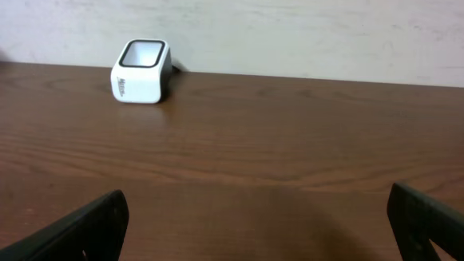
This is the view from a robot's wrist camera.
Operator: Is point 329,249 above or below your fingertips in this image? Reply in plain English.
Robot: In the image, point 329,249 is below the fingertips.
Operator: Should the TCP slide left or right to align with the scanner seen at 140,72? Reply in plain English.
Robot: With respect to the fingers, the scanner seen at 140,72 is located on the left.
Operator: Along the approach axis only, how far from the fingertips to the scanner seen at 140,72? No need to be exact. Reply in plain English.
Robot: To be level with the scanner seen at 140,72, the gripper must still advance 15 in.
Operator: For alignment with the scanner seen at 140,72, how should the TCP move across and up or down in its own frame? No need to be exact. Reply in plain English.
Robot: The in-plane displacement from the gripper axis to the scanner seen at 140,72 amounts to 8 in left and 2 in down.
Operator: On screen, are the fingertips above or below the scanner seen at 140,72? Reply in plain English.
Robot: The fingertips appear below the scanner seen at 140,72 in the photo.
